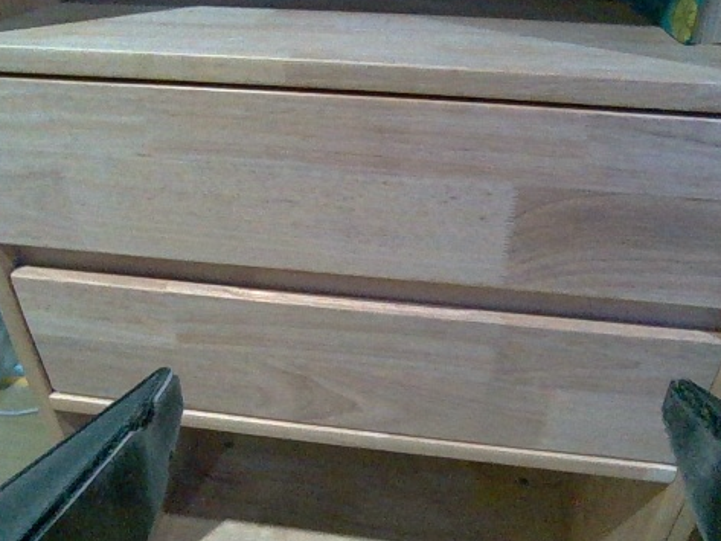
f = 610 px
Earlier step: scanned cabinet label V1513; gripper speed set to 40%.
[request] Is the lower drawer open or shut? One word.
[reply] Shut
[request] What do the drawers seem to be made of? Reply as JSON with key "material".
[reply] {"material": "wood"}
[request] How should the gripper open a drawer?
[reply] Grip the front's top edge, pull gently
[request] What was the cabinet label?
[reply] V1513
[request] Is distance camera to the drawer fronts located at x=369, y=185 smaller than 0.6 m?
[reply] Yes.
